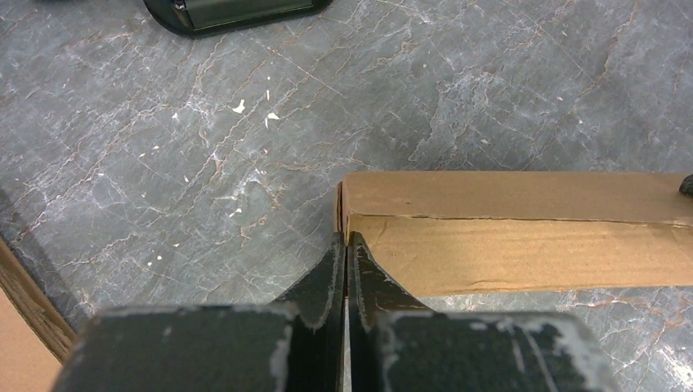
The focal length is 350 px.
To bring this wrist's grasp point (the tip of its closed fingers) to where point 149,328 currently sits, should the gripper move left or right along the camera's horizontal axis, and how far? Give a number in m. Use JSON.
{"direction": "left", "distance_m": 0.017}

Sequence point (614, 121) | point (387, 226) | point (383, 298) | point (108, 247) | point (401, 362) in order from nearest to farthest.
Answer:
point (401, 362) → point (383, 298) → point (387, 226) → point (108, 247) → point (614, 121)

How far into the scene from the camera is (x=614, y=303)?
0.250 meters

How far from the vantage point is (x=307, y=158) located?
25.4cm

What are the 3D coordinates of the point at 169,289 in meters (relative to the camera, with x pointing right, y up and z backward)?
(-0.121, -0.061, -0.233)

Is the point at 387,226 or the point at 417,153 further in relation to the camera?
the point at 417,153

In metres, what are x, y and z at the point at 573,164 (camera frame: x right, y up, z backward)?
(0.167, 0.025, -0.266)

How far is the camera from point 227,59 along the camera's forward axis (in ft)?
0.863

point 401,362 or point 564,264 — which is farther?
point 564,264

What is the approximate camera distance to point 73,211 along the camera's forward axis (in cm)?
23.8

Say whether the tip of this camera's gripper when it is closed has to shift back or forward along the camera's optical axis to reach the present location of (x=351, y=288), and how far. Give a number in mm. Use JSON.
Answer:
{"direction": "back", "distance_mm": 57}

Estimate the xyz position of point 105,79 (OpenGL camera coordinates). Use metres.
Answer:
(-0.180, 0.086, -0.255)

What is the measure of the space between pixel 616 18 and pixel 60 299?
0.467 meters

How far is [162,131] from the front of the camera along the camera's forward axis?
0.823 feet

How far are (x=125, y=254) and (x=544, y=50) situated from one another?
0.347m

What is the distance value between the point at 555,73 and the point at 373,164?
6.53 inches

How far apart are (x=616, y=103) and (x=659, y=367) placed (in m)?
0.196

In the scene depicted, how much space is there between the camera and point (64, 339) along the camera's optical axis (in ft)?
0.678

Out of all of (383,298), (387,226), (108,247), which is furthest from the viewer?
(108,247)

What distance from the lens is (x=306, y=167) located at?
253mm

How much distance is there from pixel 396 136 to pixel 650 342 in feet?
0.759

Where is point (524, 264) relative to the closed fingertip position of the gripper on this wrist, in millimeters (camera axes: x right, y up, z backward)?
(77, -11, -3)

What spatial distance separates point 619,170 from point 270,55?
27.9 centimetres

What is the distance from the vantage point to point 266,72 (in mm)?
263

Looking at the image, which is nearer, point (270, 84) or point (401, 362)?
point (401, 362)

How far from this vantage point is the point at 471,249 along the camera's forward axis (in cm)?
14.8

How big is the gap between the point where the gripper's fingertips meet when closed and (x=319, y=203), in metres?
0.103
